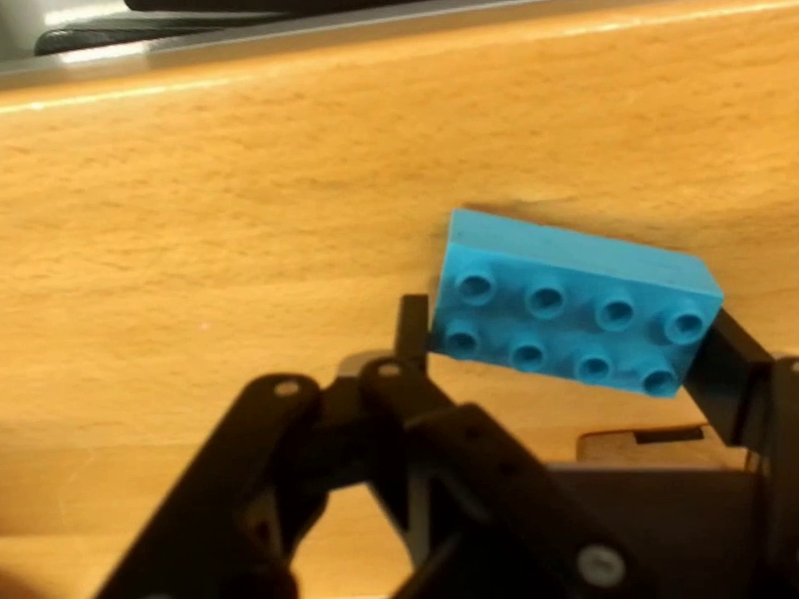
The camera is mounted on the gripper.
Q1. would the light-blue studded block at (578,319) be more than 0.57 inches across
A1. Yes

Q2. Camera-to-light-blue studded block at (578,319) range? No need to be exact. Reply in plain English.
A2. The distance from the camera to the light-blue studded block at (578,319) comes out to 6 inches.

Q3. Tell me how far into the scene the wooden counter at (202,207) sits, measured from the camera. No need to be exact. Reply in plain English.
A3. The distance between the lens and the wooden counter at (202,207) is 7 inches.

